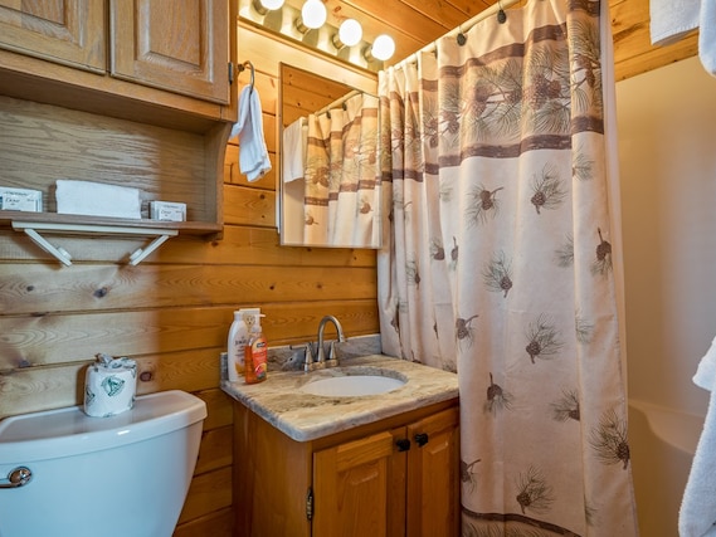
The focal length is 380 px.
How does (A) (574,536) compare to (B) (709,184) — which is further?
(B) (709,184)

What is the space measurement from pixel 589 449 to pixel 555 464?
5.6 inches

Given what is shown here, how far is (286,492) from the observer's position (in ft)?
3.15

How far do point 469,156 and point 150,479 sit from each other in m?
1.28

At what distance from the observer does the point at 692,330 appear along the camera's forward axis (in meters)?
1.58

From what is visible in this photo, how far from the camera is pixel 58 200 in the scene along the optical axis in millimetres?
912

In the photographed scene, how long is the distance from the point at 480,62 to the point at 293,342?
1.18 metres

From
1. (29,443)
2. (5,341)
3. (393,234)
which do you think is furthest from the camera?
(393,234)

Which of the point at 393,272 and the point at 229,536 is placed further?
the point at 393,272

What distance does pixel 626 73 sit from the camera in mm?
1678

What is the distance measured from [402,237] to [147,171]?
931 mm

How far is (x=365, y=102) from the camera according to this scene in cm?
162

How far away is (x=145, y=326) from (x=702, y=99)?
2.19 metres

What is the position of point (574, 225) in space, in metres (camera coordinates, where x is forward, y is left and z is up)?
(1.06, -0.60, 0.12)

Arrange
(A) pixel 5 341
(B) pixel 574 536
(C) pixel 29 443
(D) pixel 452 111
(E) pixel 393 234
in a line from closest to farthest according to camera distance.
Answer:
1. (C) pixel 29 443
2. (A) pixel 5 341
3. (B) pixel 574 536
4. (D) pixel 452 111
5. (E) pixel 393 234

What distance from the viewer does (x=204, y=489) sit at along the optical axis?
1.19 meters

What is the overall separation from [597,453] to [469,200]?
80cm

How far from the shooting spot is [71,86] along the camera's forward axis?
0.84 meters

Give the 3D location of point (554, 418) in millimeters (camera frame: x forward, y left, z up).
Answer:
(1137, -582, -444)

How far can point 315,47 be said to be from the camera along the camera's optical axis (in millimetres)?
1474

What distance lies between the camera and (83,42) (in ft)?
2.69

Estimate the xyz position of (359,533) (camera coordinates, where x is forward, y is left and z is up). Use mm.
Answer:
(970, -2, -677)
